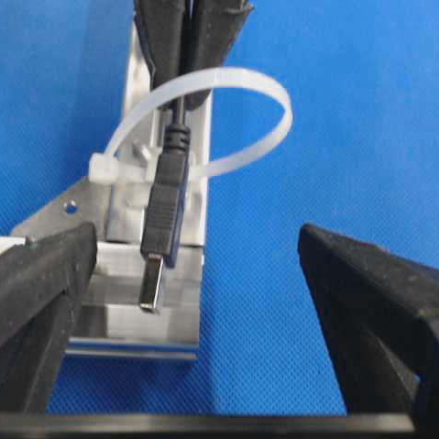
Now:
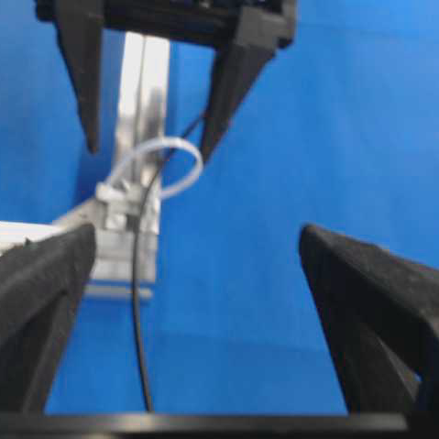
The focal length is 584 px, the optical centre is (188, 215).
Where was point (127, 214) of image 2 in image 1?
[148, 208]
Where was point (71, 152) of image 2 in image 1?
[59, 84]
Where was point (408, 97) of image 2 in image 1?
out of view
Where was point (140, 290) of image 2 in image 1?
[175, 355]
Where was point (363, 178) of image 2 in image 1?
out of view
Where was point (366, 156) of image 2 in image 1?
out of view
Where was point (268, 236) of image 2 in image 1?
[403, 228]
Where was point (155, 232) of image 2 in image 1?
[200, 243]
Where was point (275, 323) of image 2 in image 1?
hidden
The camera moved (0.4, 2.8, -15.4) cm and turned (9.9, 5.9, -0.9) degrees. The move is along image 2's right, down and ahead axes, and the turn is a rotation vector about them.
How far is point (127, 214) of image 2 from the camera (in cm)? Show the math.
Same point in image 1: (148, 208)
Lens distortion: small
With the camera's turn undone = (148, 208) rotated by (-9.9, -5.9, 0.9) degrees = (85, 309)
Shift in y = 309 - 214 = 95 px
Pixels from centre = 309 - 215 = 94 px
Depth = (focal length · move down - pixels from centre · move ahead) / shift = (584 · 2.8 - 94 · (-15.4)) / 95 = (1635.2 - (-1447.6)) / 95 = 3082.8 / 95 = 32.5 cm
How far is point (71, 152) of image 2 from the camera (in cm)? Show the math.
Same point in image 1: (59, 84)
Lens distortion: small
With the camera's turn undone = (59, 84) rotated by (-9.9, -5.9, 0.9) degrees = (-1, 182)
Shift in x = -1 - 71 = -72 px
Pixels from centre = -1 - 188 = -189 px
Depth = (focal length · move right - pixels from centre · move ahead) / shift = (584 · 0.4 - (-189) · (-15.4)) / (-72) = (233.6 - 2910.6) / (-72) = -2677 / (-72) = 37.2 cm
